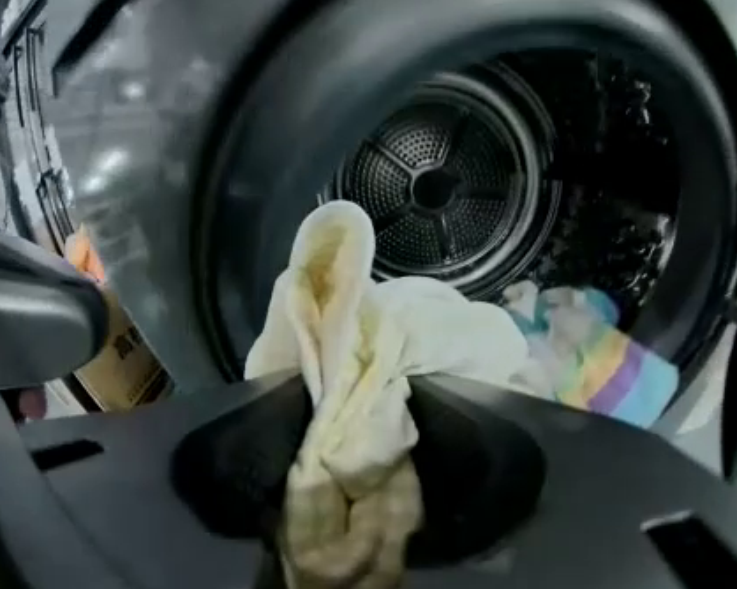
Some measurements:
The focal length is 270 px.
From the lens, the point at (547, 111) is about 40.1 centimetres away.
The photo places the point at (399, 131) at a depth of 49.2 centimetres.
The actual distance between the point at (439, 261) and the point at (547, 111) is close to 40.9 centimetres.
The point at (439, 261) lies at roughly 62.6 centimetres from the camera.
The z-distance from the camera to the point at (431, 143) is 50.1 centimetres.
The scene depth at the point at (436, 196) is 55.5 centimetres.
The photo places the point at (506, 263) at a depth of 59.0 centimetres.
